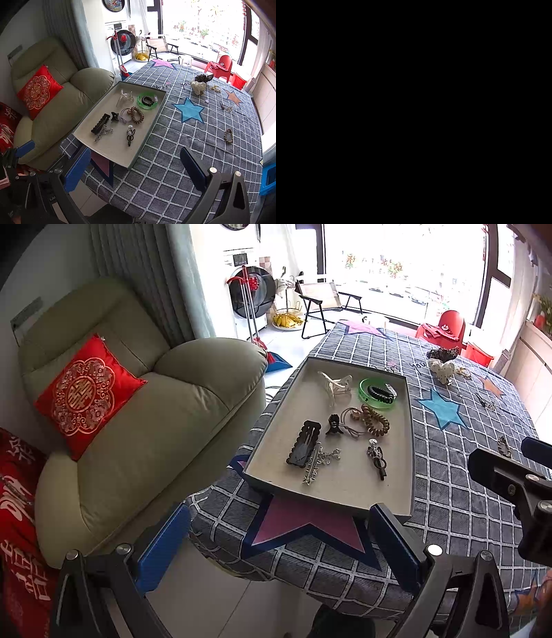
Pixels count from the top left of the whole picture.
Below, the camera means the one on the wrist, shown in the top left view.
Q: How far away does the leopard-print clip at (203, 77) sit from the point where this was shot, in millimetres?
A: Roughly 428 millimetres from the viewpoint.
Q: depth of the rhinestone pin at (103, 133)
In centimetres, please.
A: 31.8 centimetres or so.
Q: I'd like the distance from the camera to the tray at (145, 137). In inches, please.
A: Its depth is about 10.4 inches.
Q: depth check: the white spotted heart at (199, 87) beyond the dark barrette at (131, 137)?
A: Yep.
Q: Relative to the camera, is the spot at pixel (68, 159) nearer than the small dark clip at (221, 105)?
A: Yep.
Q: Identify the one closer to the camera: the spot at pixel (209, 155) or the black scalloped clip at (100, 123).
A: That would be the spot at pixel (209, 155).
